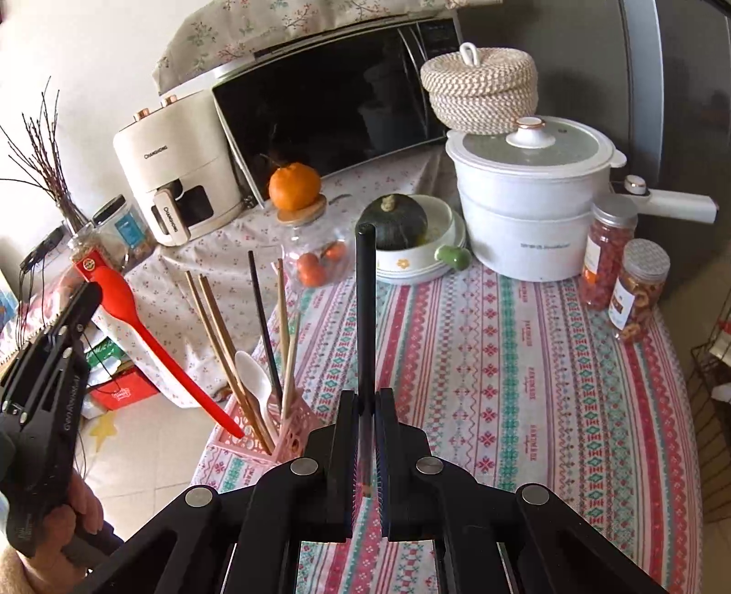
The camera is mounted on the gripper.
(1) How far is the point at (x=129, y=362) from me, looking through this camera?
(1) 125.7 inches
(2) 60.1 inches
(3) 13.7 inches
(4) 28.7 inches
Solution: (4)
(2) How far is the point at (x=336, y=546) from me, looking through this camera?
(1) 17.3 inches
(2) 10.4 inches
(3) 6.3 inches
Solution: (2)
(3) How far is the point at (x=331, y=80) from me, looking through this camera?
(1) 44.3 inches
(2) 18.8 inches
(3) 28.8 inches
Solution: (2)
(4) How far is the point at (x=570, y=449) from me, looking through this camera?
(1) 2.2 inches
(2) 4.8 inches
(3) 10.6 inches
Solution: (3)
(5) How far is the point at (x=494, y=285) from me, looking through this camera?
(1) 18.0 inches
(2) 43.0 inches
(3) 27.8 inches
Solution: (1)
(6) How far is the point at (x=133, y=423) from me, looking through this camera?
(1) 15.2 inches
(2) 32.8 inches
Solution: (2)
